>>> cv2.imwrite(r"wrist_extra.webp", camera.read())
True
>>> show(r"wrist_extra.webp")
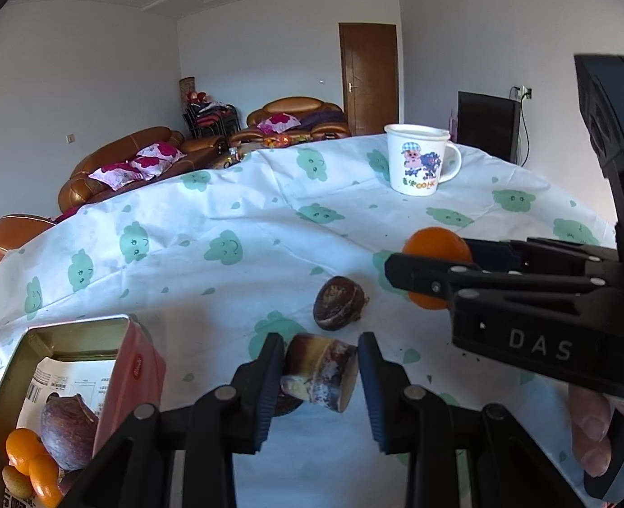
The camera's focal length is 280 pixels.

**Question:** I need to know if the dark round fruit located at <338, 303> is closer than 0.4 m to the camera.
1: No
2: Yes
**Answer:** 2

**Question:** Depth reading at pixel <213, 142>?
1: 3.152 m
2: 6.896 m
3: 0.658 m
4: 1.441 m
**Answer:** 1

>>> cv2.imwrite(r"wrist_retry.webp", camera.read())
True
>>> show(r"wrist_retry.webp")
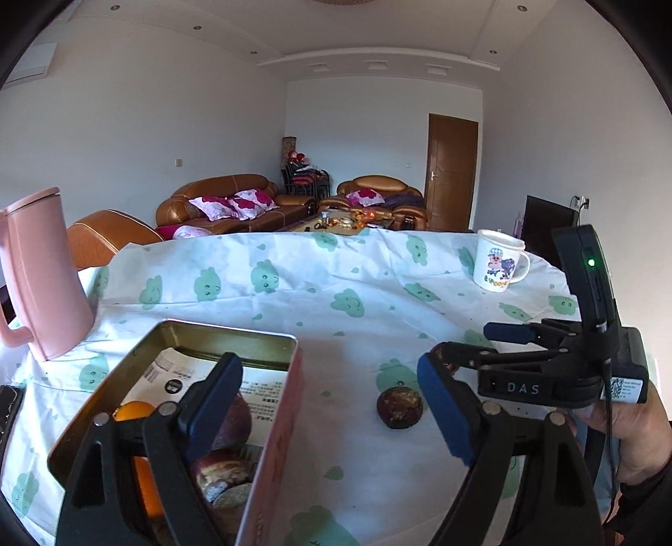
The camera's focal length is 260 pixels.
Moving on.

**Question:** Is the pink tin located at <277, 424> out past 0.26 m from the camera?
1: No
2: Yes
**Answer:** 1

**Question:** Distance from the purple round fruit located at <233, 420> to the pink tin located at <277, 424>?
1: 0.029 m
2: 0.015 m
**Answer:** 1

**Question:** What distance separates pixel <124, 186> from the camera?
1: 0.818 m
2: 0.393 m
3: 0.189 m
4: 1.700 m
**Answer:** 4

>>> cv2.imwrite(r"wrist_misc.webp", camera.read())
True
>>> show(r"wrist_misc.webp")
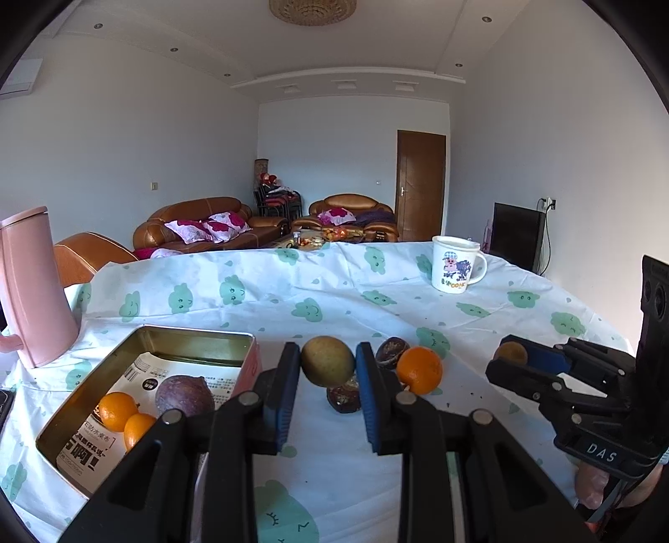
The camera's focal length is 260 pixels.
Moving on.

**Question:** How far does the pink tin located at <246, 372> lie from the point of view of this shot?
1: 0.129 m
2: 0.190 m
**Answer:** 2

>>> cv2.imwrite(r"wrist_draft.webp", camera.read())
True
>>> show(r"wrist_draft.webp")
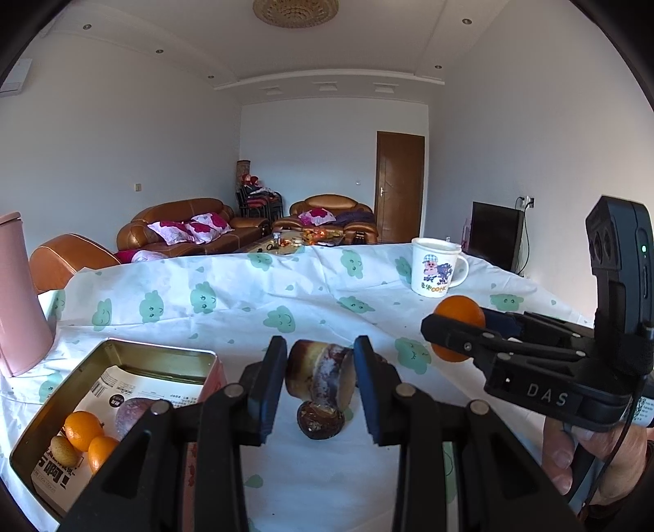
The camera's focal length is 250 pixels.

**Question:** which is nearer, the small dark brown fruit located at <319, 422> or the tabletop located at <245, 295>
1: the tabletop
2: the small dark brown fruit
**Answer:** 2

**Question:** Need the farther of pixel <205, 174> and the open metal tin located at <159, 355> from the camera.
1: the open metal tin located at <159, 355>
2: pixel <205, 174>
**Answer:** 2

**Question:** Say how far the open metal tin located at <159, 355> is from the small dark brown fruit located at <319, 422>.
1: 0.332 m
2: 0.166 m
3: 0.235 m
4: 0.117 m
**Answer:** 2

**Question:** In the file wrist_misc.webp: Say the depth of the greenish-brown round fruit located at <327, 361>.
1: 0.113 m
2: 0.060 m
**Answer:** 1

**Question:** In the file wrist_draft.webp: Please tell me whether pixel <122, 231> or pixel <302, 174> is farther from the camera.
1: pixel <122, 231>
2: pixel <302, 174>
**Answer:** 2

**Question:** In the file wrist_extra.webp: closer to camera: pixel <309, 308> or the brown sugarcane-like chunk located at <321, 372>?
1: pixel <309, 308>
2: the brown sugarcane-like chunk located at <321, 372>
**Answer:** 2

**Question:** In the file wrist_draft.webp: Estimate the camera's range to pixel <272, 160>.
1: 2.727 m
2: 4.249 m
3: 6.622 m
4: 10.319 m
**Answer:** 2

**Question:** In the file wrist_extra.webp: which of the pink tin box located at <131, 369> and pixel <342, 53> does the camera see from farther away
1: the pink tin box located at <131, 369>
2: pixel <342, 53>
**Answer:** 2

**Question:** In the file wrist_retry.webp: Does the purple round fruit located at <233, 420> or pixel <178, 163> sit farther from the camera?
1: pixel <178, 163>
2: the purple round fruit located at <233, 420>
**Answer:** 1

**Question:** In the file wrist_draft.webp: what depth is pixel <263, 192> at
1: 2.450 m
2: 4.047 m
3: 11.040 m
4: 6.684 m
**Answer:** 2

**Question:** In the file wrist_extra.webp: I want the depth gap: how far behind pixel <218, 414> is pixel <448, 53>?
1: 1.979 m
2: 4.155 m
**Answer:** 1

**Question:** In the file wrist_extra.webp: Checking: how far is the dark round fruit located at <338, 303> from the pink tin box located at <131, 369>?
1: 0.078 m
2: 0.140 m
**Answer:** 2

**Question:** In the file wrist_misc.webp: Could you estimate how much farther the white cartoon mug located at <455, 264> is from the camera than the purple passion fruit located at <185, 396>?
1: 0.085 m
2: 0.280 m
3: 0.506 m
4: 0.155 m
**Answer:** 2

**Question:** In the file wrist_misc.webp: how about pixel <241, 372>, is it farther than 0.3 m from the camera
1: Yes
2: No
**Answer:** 2

